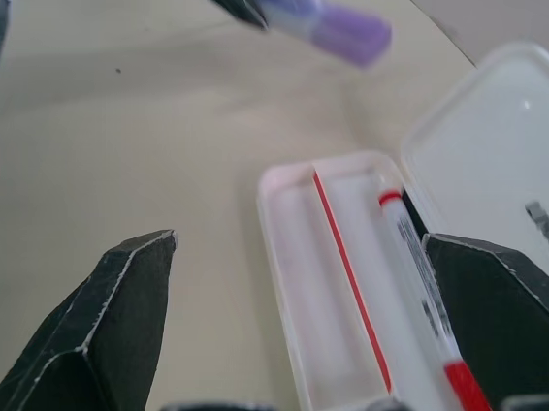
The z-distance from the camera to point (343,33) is 8.4 in.
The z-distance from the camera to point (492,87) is 7.7 in.
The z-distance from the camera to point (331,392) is 6.9 in.
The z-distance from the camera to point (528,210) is 6.9 in.
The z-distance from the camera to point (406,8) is 14.5 in.
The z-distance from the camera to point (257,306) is 7.9 in.
